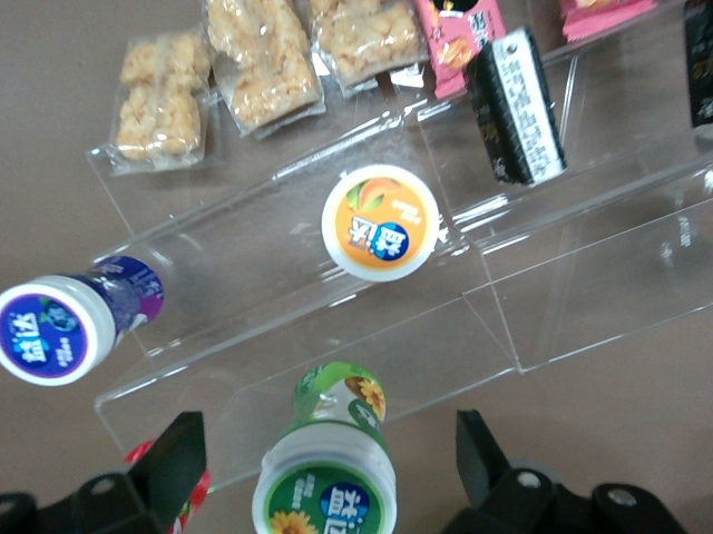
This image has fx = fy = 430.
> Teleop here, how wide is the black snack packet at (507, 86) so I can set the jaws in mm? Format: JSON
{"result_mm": 40}
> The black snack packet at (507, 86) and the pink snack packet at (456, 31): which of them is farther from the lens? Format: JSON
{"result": "pink snack packet"}
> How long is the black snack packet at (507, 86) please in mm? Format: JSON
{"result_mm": 72}
